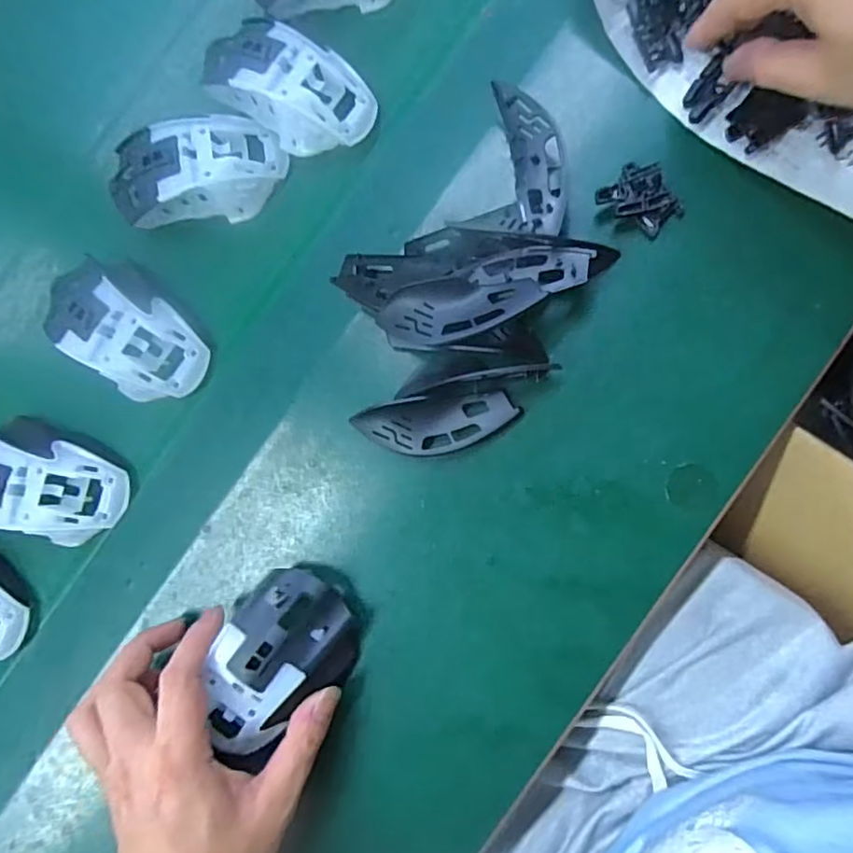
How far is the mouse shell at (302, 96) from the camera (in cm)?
38.6
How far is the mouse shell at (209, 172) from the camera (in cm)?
39.2
